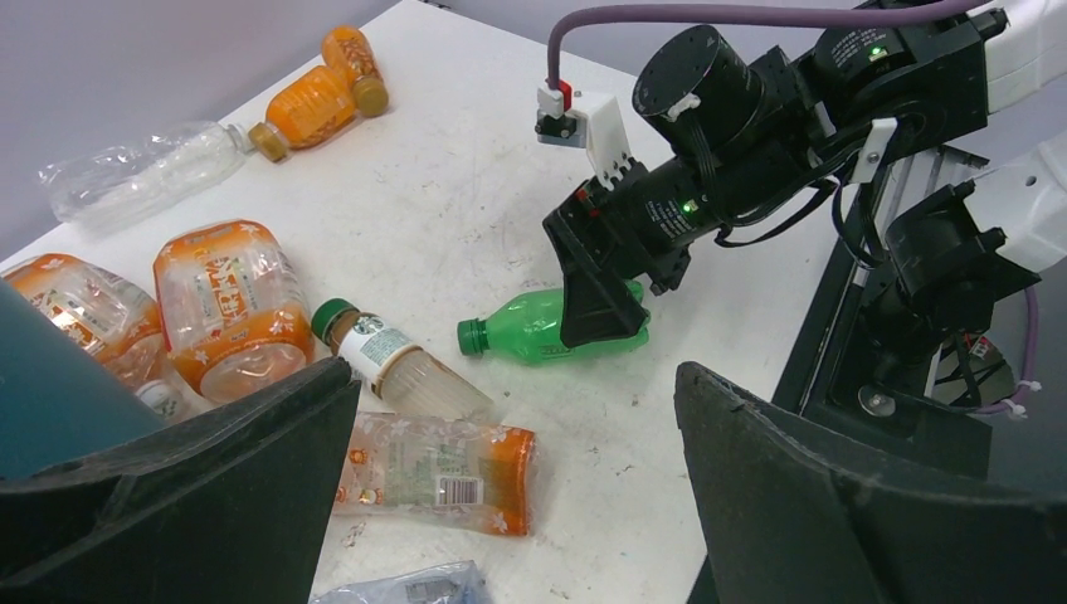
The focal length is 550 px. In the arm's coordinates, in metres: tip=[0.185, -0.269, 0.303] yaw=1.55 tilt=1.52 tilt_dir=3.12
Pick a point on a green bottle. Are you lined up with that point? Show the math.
Green bottle: at (516, 332)
Where the gripper would land if it went straight down: (514, 575)
Gap right in the image ≈ -0.003 m
Gap up in the image ≈ 0.177 m
Image right, in the arm's axes = (cos(yaw), sin(yaw)) = (cos(1.55), sin(1.55)) = (0.021, 1.000)
Image up, in the arm's axes = (-sin(yaw), cos(yaw)) = (-1.000, 0.021)
Move = gap right × image right + gap up × image up = -0.003 × (0.021, 1.000) + 0.177 × (-1.000, 0.021) = (-0.177, 0.001) m
Goal = tip + move = (0.185, -0.269) + (-0.177, 0.001) = (0.008, -0.268) m
Length of the move = √((-0.177)² + 0.001²) = 0.177 m
Lined up (within 0.02 m)? 0.177 ≥ 0.02, so no
